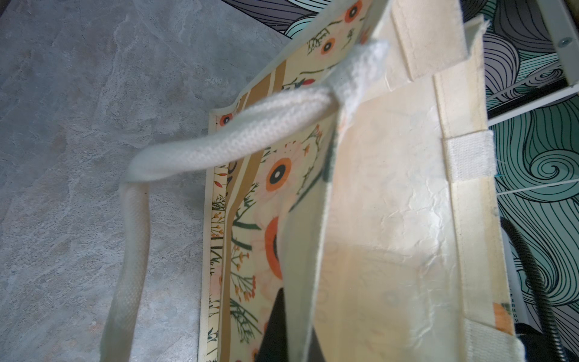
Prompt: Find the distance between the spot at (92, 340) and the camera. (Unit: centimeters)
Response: 23.2 cm

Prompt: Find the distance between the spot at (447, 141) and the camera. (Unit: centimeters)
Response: 19.4 cm

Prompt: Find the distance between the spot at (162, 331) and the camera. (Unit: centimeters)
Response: 26.4 cm

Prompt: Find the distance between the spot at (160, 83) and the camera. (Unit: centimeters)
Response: 33.9 cm

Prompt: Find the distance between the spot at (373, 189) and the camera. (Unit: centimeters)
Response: 23.1 cm

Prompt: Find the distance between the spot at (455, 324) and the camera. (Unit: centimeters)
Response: 19.1 cm

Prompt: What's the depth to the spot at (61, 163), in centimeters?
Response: 25.8 cm

